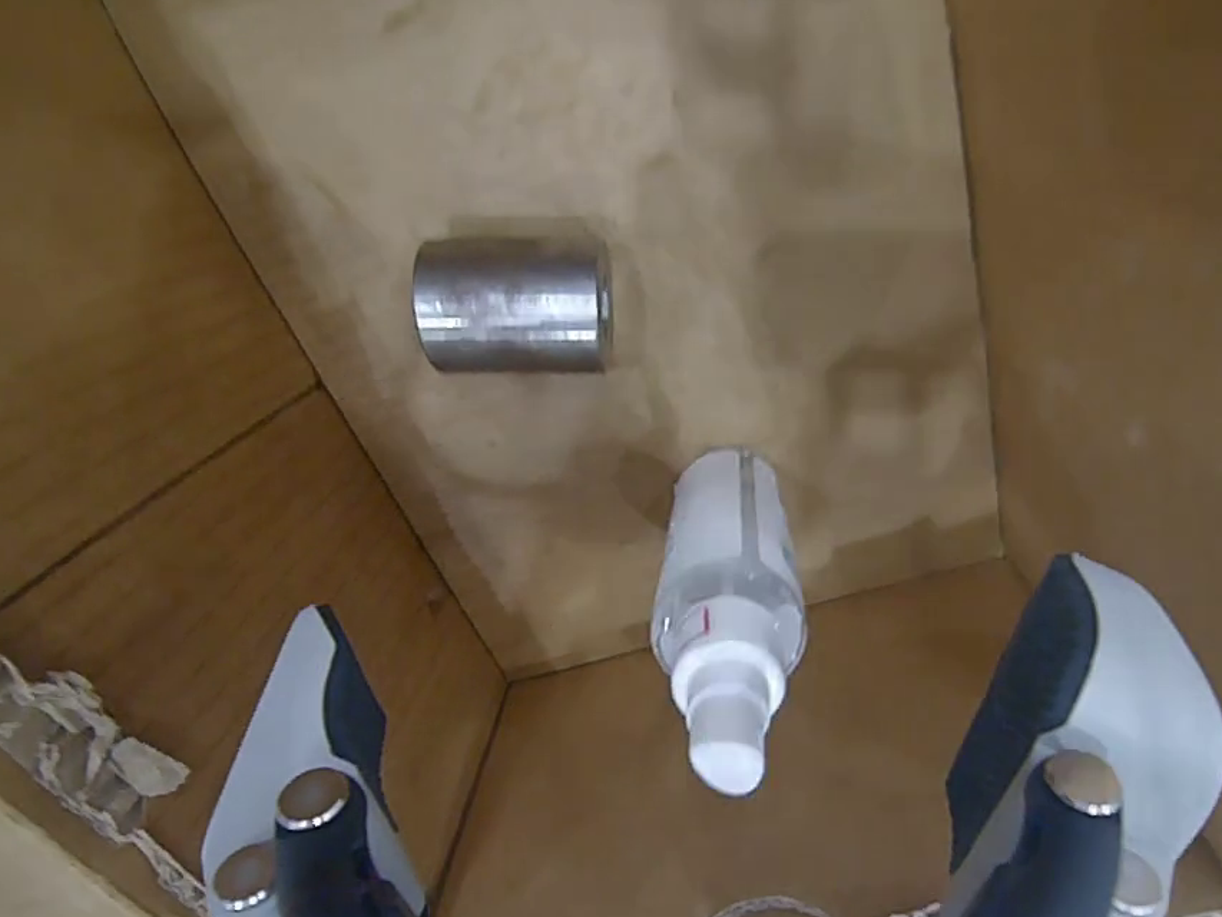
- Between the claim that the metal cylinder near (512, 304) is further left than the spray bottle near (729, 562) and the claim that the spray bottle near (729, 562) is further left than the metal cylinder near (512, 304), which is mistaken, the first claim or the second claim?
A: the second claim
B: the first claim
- A: the second claim
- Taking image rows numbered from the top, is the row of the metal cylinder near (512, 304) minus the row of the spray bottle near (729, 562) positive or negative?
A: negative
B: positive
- A: negative
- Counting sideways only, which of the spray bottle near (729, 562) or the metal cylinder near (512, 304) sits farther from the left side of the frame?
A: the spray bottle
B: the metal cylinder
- A: the spray bottle
